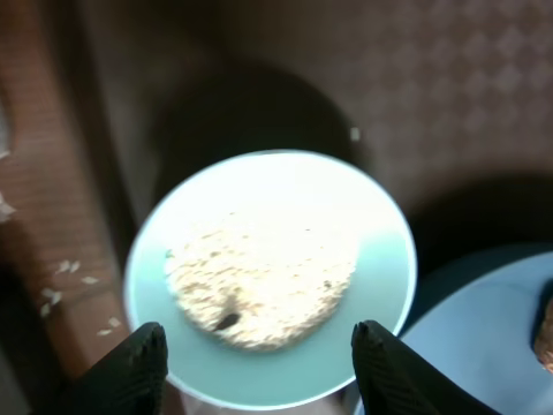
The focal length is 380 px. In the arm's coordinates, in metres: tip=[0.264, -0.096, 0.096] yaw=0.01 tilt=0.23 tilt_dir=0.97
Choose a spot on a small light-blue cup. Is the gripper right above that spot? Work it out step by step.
Small light-blue cup: pixel (270, 265)
Spot straight below the gripper: (234, 231)
Offset right in the picture ~ 0.018 m
Offset up in the picture ~ -0.019 m
Picture right, in the arm's axes = (cos(yaw), sin(yaw)) = (cos(0.01), sin(0.01)) = (1.000, 0.010)
Picture up, in the arm's axes = (-sin(yaw), cos(yaw)) = (-0.010, 1.000)
Move = offset right * picture right + offset up * picture up = 0.018 * (1.000, 0.010) + (-0.019) * (-0.010, 1.000) = (0.018, -0.019) m
New position = tip + move = (0.264, -0.096) + (0.018, -0.019) = (0.282, -0.115) m
Length of the move = sqrt(0.018**2 + (-0.019)**2) = 0.026 m
Lined up (within 0.02 m)? 0.026 >= 0.02, so no
